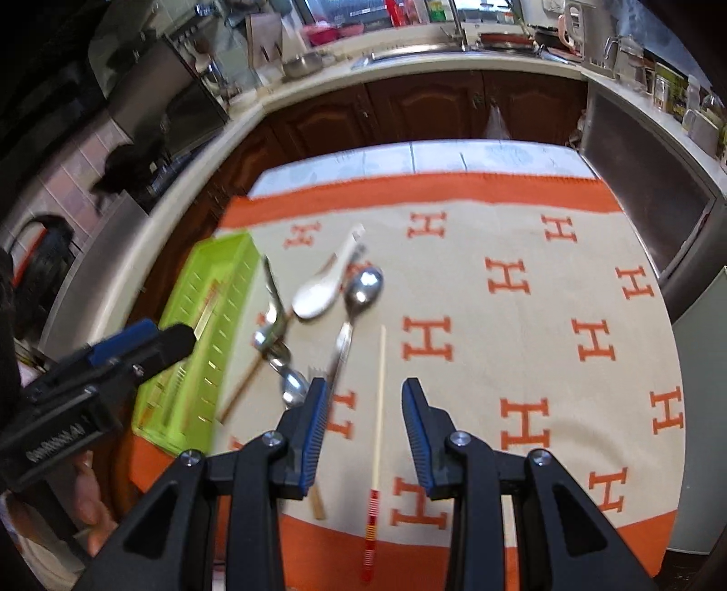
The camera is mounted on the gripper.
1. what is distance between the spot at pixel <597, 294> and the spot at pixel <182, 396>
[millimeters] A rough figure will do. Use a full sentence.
The real-world distance between the spot at pixel <597, 294> and the spot at pixel <182, 396> is approximately 512 millimeters.
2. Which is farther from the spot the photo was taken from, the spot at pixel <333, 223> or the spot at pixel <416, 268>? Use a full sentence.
Comparing the spot at pixel <333, 223> with the spot at pixel <416, 268>, the object at greater depth is the spot at pixel <333, 223>.
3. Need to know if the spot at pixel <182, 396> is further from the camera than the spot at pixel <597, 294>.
yes
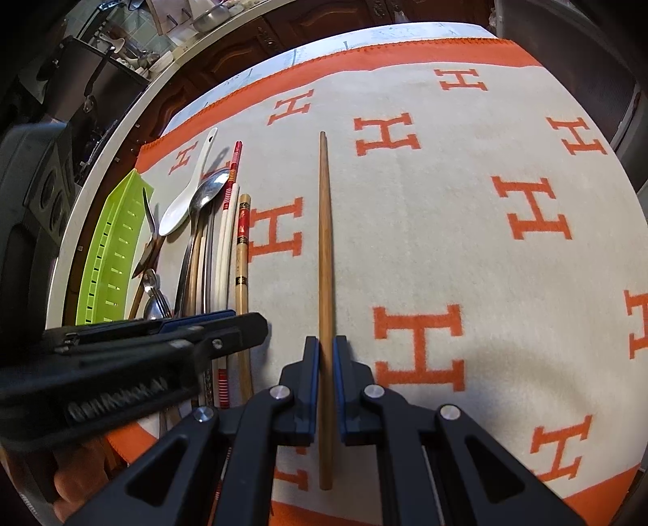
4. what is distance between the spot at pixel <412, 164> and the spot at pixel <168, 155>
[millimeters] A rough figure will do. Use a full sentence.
The real-world distance between the spot at pixel <412, 164> and the spot at pixel <168, 155> is approximately 372 millimeters.
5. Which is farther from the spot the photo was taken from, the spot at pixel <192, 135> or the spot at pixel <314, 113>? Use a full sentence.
Comparing the spot at pixel <192, 135> with the spot at pixel <314, 113>, the object at greater depth is the spot at pixel <192, 135>.
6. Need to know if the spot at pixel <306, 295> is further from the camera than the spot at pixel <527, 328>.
yes
